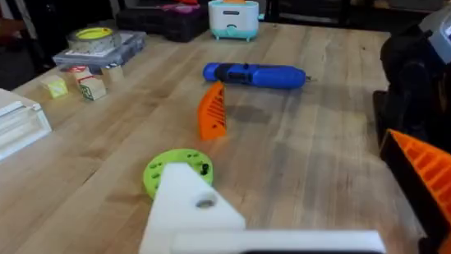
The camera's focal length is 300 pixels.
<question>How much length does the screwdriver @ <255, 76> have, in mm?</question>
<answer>Approx. 207 millimeters</answer>
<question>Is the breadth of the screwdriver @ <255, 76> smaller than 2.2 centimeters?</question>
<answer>Nope</answer>
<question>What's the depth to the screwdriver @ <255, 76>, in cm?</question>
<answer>Approx. 57.8 centimeters</answer>
